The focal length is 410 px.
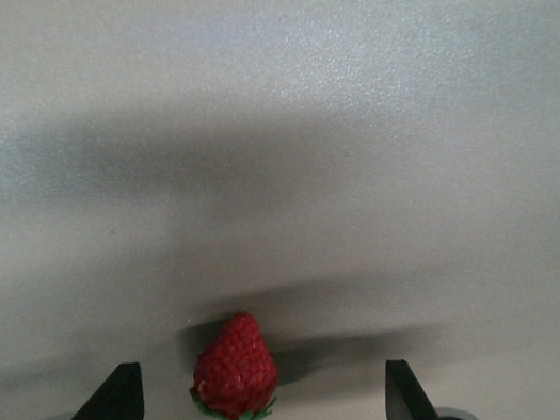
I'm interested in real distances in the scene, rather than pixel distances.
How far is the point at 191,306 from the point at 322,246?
0.054 m

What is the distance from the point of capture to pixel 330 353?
162mm

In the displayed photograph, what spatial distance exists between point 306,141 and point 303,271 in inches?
1.87

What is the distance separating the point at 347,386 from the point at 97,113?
13.9 centimetres

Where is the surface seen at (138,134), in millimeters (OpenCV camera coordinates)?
(-48, -25, 140)

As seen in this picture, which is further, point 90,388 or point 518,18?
point 90,388

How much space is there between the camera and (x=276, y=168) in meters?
0.144

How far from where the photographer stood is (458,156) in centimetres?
14.3

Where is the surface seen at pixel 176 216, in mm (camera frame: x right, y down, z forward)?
(-37, 2, 147)

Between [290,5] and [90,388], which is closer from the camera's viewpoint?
[290,5]

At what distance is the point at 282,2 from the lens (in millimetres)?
131

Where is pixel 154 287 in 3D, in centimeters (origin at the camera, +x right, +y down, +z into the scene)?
(-4.7, 2.9, 15.4)

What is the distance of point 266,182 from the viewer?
0.145 meters

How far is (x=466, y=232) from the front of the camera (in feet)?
0.494

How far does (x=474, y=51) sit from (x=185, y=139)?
0.101 meters

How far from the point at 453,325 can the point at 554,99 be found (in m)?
0.090

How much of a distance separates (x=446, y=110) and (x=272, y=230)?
73mm

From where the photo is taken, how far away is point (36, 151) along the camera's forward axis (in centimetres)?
14.2

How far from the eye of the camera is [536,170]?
14.5 centimetres

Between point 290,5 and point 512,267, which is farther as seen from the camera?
point 512,267

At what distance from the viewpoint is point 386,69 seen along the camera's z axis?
0.136 m
